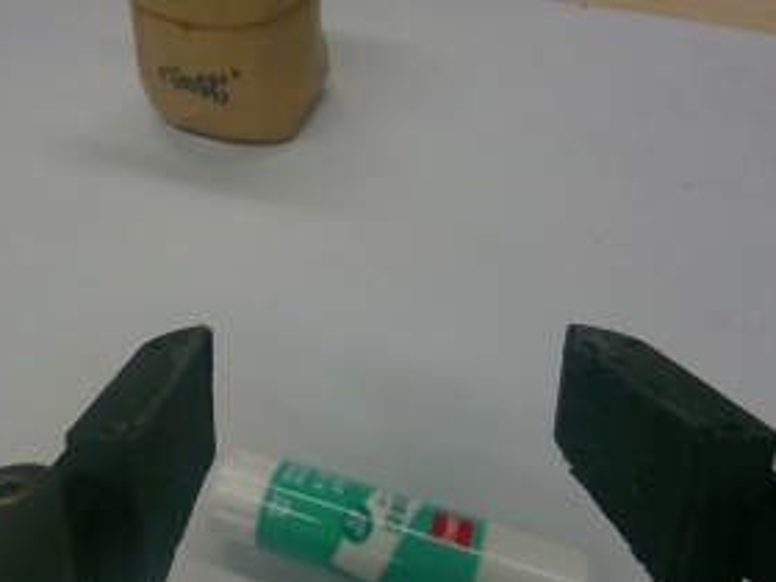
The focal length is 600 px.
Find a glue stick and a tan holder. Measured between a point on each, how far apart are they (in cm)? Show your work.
Glue stick: at (464, 563), depth ≈ 14.4 cm
Tan holder: at (231, 54), depth ≈ 23.3 cm
Gap in the image plane ≈ 17.8 cm
Depth gap = 23.3 - 14.4 = 8.9 cm
Straight-line distance = √(gap in the image plane² + depth gap²) = √(17.8² + 8.9²) = 19.9 cm
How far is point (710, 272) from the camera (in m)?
0.22
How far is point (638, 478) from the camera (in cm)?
8.0
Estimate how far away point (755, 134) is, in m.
0.26
